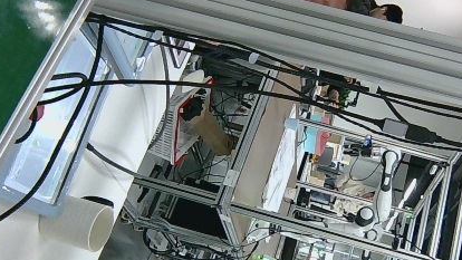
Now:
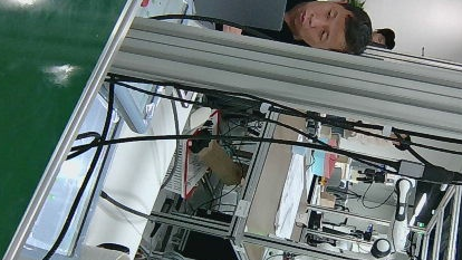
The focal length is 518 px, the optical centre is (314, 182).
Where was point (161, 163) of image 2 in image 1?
[150, 122]
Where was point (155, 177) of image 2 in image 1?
[144, 136]
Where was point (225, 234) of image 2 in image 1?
[212, 203]
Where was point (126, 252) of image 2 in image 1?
[110, 206]
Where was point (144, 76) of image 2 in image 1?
[134, 19]
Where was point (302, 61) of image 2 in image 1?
[296, 14]
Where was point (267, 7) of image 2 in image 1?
out of view
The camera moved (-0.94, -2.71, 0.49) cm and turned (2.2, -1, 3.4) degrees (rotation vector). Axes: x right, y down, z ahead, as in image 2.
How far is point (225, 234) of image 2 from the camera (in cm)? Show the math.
Same point in image 1: (212, 203)
Lens distortion: small
Without the rotation = (212, 203) rotated by (-2.2, 1, -3.4) degrees = (223, 229)
Disparity in y = 229 − 234 = -5 px, too small to triangulate
Estimated depth ≈ 222.0 cm
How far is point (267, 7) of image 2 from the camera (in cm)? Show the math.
Same point in image 1: out of view, so can't triangulate
Estimated depth ≈ 117.7 cm
